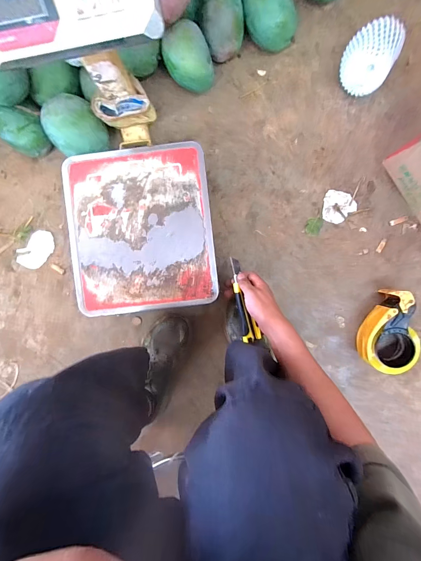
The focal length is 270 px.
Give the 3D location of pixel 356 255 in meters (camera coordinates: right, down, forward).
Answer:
(0.334, -0.057, 0.627)

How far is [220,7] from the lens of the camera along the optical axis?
0.533 meters

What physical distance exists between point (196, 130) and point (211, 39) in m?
0.167

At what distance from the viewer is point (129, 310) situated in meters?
0.571

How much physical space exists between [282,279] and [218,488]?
513 mm

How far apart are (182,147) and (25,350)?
0.616 meters

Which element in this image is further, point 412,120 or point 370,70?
point 412,120

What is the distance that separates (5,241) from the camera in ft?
2.214

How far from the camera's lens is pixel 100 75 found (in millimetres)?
467

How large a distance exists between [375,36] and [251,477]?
30.14 inches

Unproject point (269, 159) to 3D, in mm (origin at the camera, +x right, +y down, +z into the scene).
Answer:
(139, -285, 643)

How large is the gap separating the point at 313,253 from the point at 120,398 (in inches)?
19.74

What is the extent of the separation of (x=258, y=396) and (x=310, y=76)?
0.718 metres

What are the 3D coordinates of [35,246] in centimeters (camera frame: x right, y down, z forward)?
(-42.8, -8.2, 67.0)

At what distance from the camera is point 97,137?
1.901ft

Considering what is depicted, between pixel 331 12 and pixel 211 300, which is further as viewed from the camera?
pixel 331 12

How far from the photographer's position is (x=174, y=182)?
55.9 cm

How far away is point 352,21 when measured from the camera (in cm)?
61.5

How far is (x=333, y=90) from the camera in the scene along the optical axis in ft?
2.051

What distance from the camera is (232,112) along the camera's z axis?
0.634m
